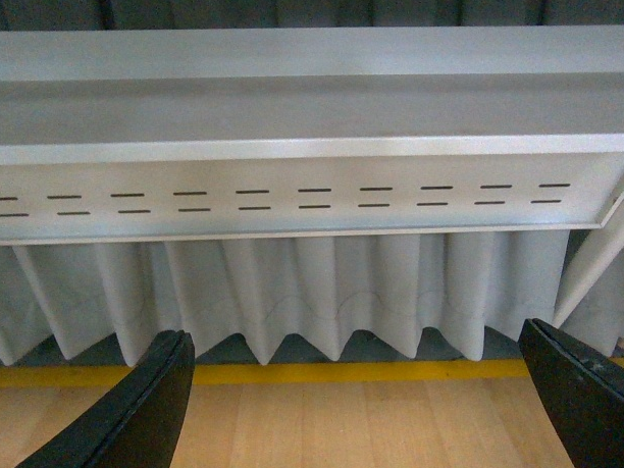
The spot at pixel (110,276) is how far from the camera, in mm?
673 mm
How far off is the spot at pixel (605,226) from whoever took this picture, in mm?
627 mm
How far from the camera would you say the spot at pixel (495,284) is, in mm?
698 mm
How far away does the spot at pixel (36,354) sit from the point where this was shot, in mm?
811 mm
What depth does the camera see the spot at pixel (523,226) at, in mm?
606 mm
From the camera's point of view, is the spot at pixel (453,139) or the spot at pixel (308,267) farther away?
the spot at pixel (308,267)
So how far is the spot at pixel (308,267) from the spot at pixel (453,139), in mm?
324 mm
